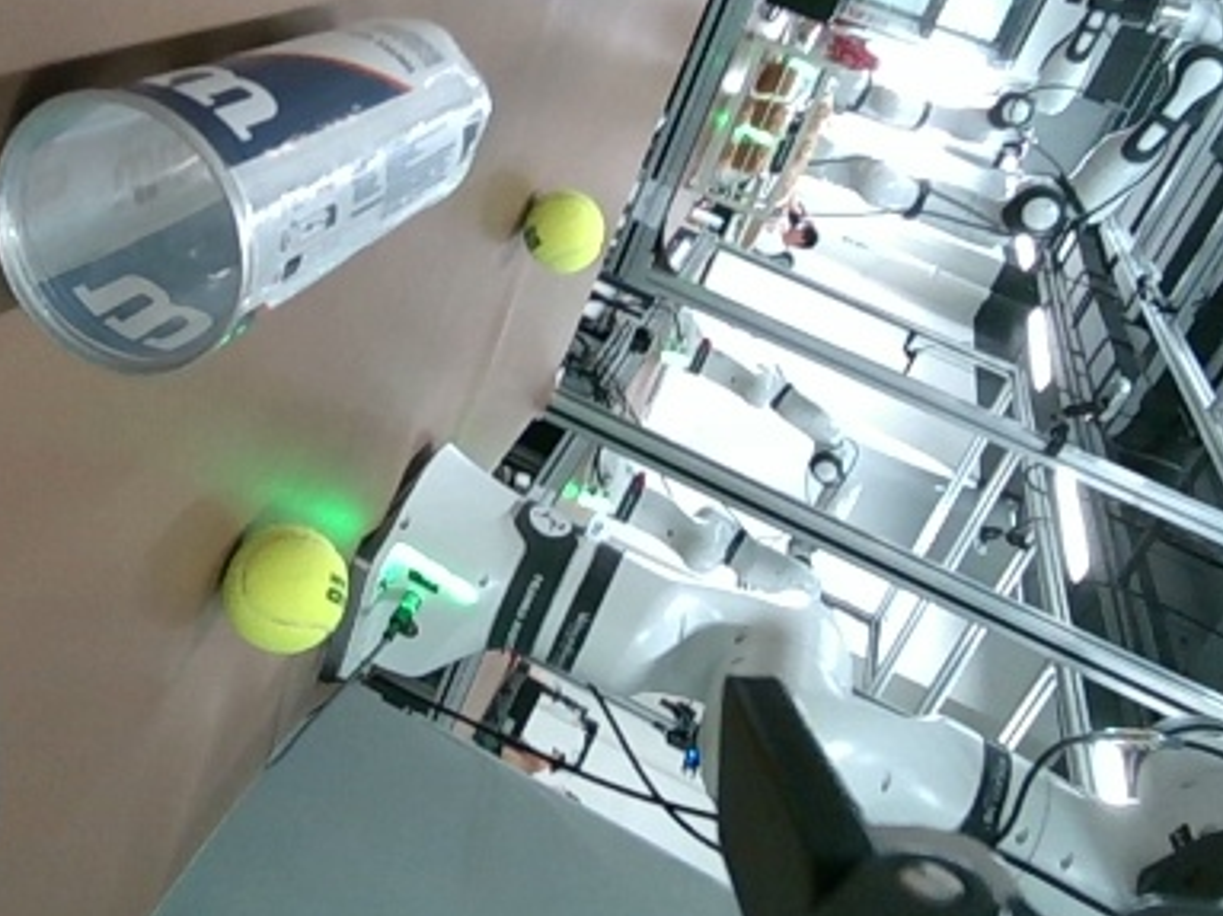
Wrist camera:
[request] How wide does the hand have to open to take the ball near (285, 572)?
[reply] 65mm
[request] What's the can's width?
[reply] 68mm
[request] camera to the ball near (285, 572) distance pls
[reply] 639mm
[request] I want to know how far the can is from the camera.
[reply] 315mm
